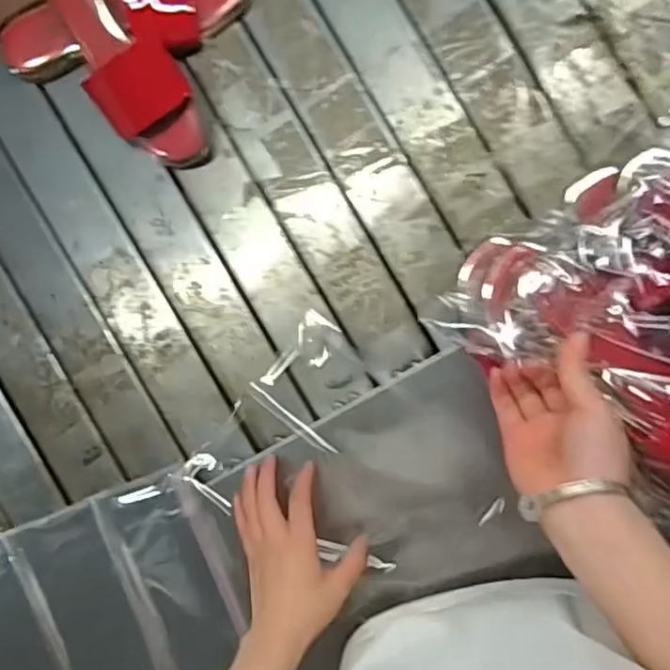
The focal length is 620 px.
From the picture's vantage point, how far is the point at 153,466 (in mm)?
609

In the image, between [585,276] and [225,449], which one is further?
[225,449]

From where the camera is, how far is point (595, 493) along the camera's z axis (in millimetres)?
356

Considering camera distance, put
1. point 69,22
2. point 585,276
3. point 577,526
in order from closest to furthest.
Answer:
point 577,526
point 585,276
point 69,22

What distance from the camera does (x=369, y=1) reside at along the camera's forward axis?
60.1 centimetres

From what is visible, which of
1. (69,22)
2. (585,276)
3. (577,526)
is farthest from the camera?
(69,22)

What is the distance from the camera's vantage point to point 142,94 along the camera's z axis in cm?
58.0

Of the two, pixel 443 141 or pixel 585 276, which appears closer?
pixel 585 276

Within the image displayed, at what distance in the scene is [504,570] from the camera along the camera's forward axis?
21.93 inches

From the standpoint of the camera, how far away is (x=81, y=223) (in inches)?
24.18

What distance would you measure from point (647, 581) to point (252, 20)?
568 mm

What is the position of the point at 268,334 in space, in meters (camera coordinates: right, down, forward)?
(-0.066, 0.001, 0.604)

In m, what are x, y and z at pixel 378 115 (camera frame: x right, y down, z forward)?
(0.039, -0.204, 0.597)

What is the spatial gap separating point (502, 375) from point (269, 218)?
288 millimetres

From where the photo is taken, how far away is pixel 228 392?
60.3 cm

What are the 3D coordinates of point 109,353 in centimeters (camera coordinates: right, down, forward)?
(-22.7, 2.0, 61.1)

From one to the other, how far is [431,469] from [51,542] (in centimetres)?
37.5

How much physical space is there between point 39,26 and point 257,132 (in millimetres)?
225

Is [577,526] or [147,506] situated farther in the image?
[147,506]

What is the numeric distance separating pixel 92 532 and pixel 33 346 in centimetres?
19.9

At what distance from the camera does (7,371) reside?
624 millimetres

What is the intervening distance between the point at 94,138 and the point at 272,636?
0.492m

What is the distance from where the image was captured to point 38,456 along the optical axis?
617 millimetres
